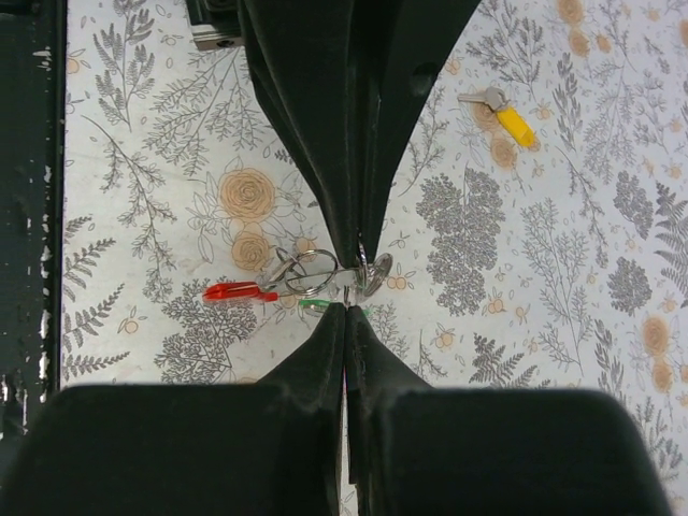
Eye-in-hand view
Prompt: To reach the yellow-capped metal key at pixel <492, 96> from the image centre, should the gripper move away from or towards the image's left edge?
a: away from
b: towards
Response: a

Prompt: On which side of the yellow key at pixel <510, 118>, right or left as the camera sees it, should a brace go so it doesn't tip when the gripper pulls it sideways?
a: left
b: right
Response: a

